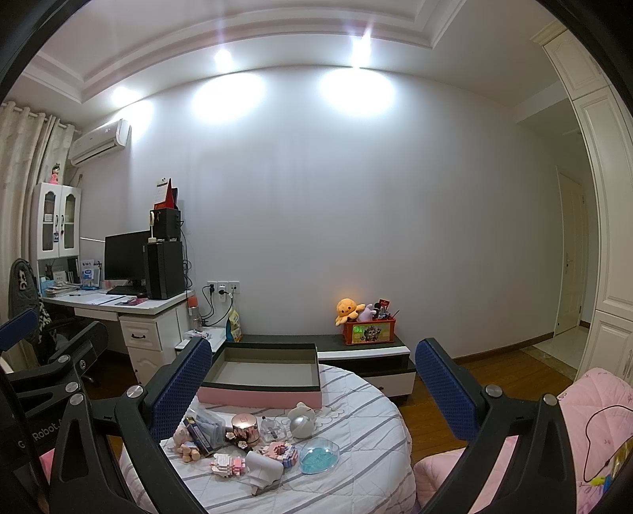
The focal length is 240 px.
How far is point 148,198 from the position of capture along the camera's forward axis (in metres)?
1.543

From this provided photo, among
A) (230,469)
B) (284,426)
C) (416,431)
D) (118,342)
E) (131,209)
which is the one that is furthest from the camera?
(118,342)

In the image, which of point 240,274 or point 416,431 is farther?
point 240,274

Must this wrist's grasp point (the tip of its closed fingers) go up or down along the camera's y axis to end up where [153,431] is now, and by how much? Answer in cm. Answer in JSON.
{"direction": "down", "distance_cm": 1.7}

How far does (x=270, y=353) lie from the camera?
66.5 centimetres

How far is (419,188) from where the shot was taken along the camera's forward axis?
1.587 metres

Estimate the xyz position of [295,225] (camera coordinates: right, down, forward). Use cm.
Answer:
(-10.7, -29.4, 159.2)

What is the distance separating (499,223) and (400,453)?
2099 mm

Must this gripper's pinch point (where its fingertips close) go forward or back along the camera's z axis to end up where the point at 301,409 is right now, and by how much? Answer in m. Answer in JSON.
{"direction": "forward", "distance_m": 0.264}

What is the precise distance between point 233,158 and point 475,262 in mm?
2018

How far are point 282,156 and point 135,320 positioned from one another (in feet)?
4.600

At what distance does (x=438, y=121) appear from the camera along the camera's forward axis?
60.55 inches

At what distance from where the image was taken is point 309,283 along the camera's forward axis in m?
1.630

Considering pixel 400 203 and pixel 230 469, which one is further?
pixel 400 203

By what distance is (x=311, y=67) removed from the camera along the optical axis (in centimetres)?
147.7

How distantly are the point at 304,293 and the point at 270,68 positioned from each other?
72.39 inches

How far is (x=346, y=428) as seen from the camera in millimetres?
381

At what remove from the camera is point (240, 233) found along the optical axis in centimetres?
158.7

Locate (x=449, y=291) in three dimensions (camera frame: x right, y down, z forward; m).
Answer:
(1.056, 0.158, 1.664)

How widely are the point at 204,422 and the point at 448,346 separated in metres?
1.946

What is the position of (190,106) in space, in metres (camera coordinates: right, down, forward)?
(-0.997, -1.347, 1.481)

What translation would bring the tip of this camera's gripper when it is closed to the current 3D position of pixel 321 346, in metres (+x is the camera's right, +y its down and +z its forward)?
(0.060, 0.432, 1.336)

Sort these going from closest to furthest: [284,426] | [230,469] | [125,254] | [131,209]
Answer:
[230,469] < [284,426] < [125,254] < [131,209]

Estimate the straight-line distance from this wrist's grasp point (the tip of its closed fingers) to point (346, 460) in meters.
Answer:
0.321

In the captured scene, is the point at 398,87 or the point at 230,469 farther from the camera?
the point at 398,87

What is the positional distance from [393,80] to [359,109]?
49.5 cm

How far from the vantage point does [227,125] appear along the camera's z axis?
1513mm
